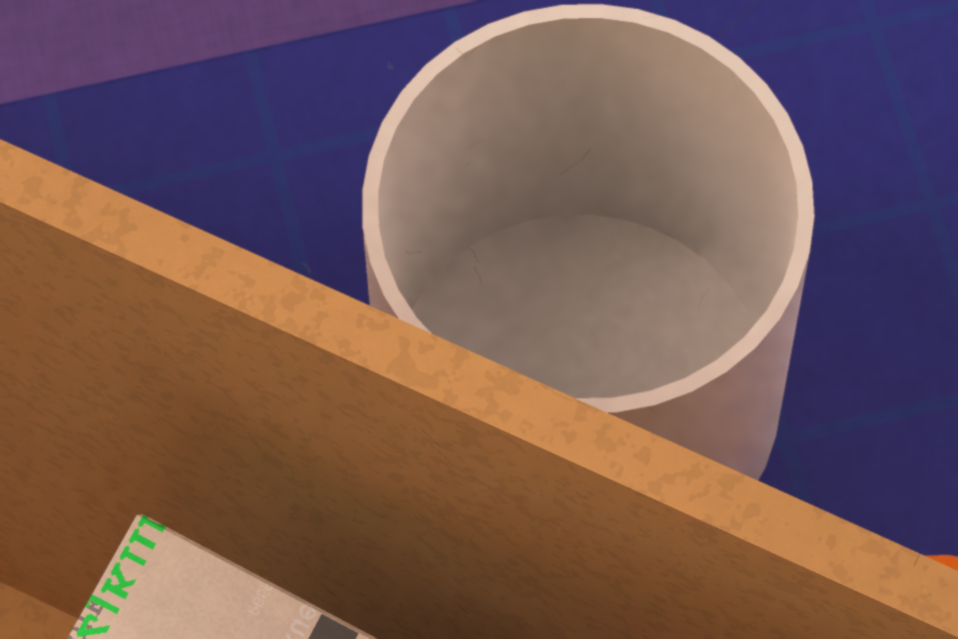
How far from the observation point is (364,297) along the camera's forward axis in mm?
788

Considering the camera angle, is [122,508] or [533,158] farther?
[533,158]

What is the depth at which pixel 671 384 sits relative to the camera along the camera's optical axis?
676 mm

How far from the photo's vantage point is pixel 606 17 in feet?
2.321

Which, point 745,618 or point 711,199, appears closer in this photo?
point 745,618

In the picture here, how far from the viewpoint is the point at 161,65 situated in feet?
5.155

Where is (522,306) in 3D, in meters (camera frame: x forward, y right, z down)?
(0.782, 0.009, -0.003)

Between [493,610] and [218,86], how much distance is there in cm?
22.5

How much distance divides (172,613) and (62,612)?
17.9 cm

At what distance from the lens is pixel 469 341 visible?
779mm

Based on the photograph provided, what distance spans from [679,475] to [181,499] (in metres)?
0.139

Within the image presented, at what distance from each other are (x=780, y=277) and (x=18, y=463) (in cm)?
16.2

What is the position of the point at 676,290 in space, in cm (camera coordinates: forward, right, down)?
(78.4, 4.3, -0.6)

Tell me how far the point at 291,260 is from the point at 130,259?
0.242 m

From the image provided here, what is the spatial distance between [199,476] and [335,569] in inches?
1.20

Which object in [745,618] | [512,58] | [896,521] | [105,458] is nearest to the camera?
[745,618]

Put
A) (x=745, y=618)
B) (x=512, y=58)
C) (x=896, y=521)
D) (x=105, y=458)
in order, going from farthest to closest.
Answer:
(x=896, y=521) → (x=512, y=58) → (x=105, y=458) → (x=745, y=618)

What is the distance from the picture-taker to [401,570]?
0.622m

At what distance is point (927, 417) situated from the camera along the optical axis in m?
0.776

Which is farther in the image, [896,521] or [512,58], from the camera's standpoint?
[896,521]

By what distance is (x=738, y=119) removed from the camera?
2.350ft

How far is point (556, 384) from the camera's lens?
2.543 feet

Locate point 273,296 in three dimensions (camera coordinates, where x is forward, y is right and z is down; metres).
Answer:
(0.548, -0.031, -0.004)
